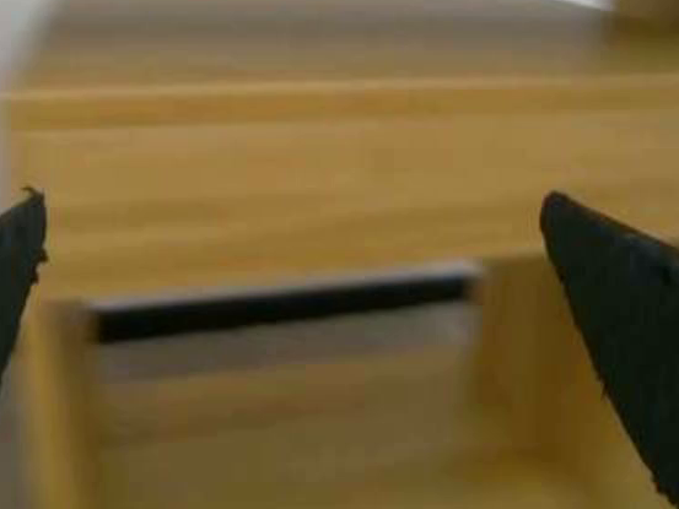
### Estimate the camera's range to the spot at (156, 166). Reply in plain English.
It's 299 millimetres away.

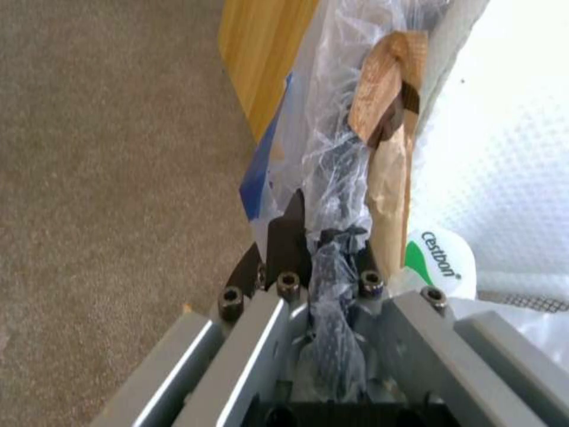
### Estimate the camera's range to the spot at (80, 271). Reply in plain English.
It's 373 millimetres away.

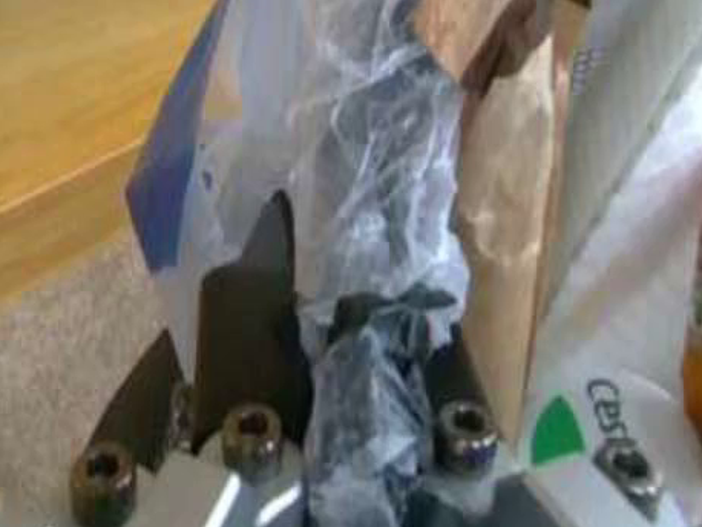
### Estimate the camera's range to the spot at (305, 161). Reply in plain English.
It's 132 millimetres away.

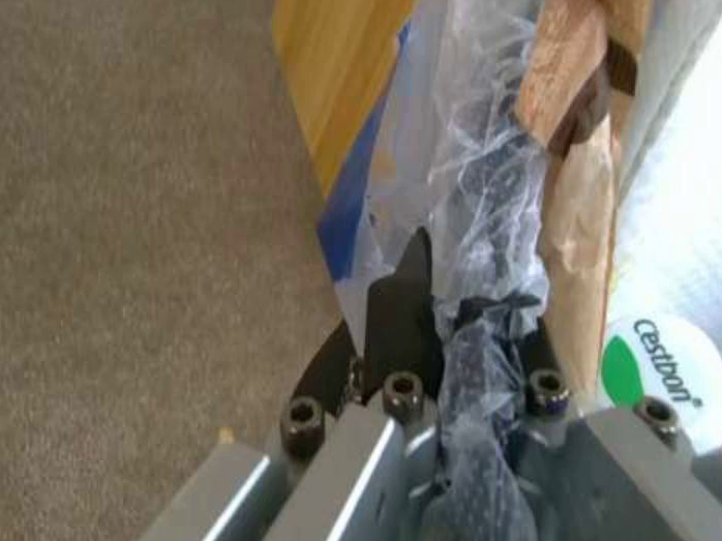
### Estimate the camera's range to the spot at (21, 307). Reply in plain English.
It's 426 millimetres away.

